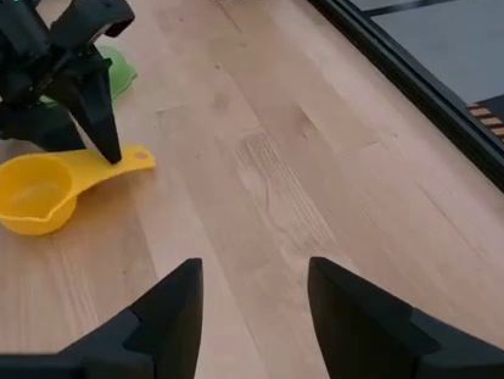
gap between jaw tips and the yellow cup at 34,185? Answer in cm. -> 25.9 centimetres
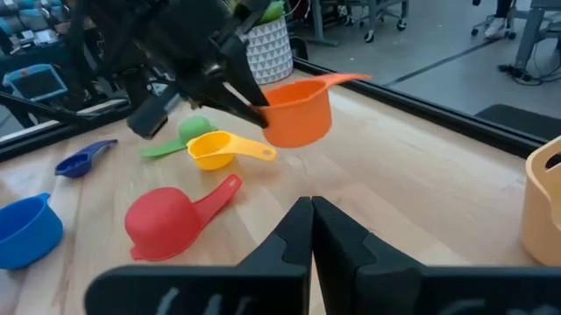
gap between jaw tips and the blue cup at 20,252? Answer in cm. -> 36.8 centimetres
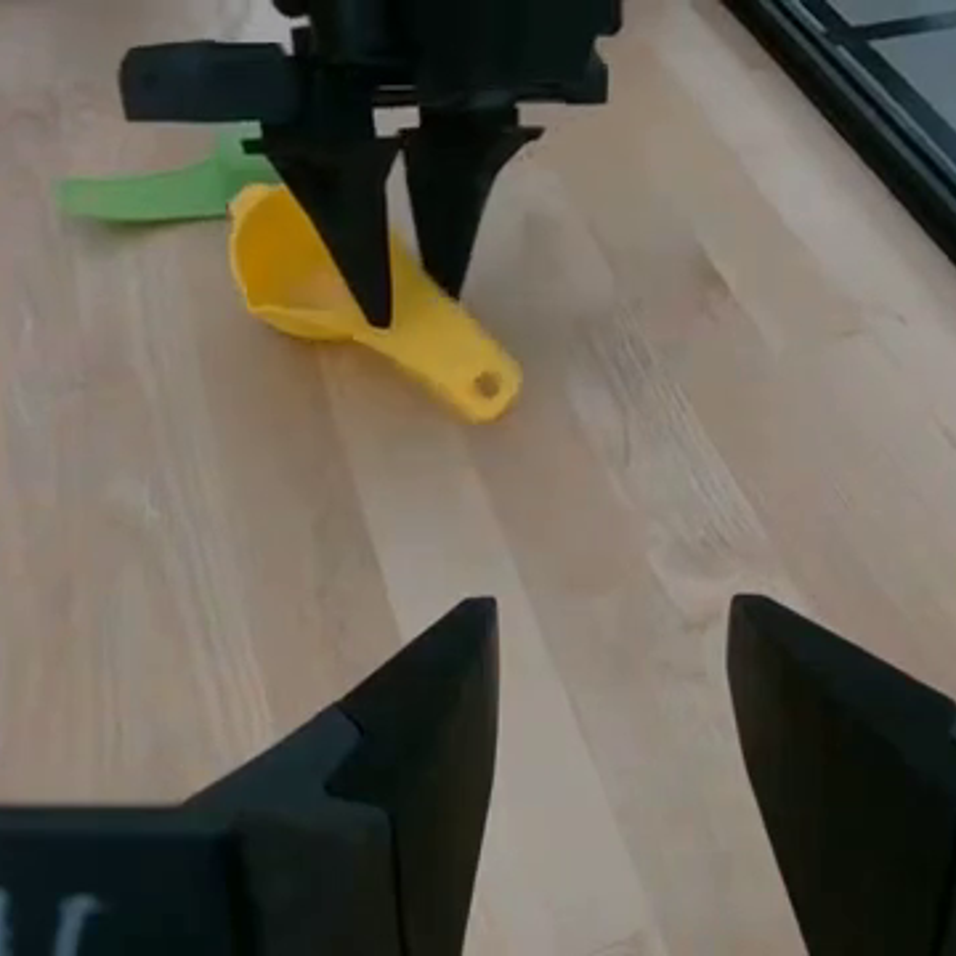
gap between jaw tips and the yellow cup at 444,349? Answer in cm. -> 23.6 centimetres
